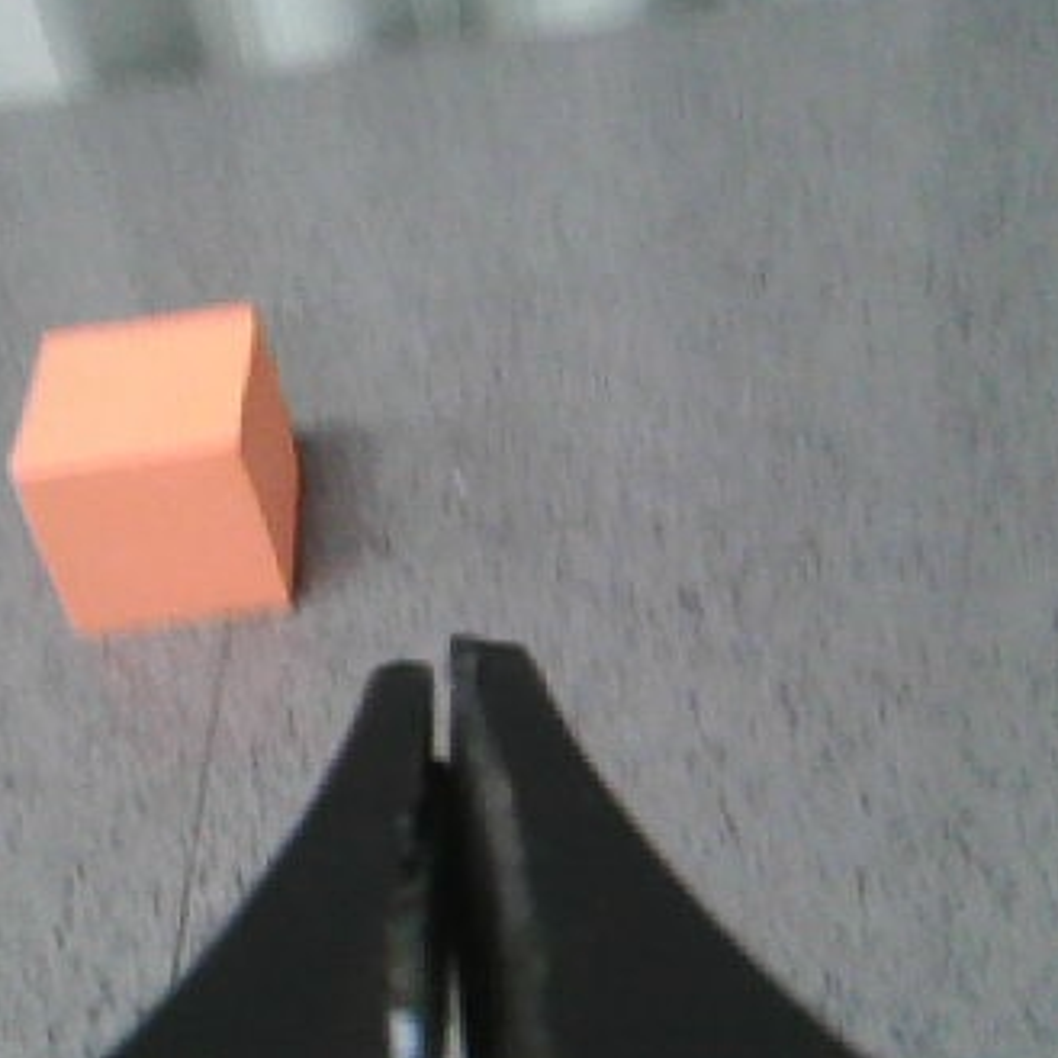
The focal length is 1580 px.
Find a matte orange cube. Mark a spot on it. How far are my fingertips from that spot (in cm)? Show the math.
Where the fingertips would meet: at (464, 773), depth: about 11.7 cm
Matte orange cube: at (152, 455), depth: about 40.1 cm
Ahead = object depth - fingertip depth = 40.1 - 11.7 = 28.4 cm
Right of the fingertips: about -7.2 cm
Down from the fingertips: about -0.3 cm
Total distance = sqrt(ahead^2 + right^2 + down^2) = sqrt(28.4^2 + (-7.2)^2 + (-0.3)^2) = 29.3 cm
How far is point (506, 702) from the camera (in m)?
0.10
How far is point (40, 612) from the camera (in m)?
0.45
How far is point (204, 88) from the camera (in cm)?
70.5
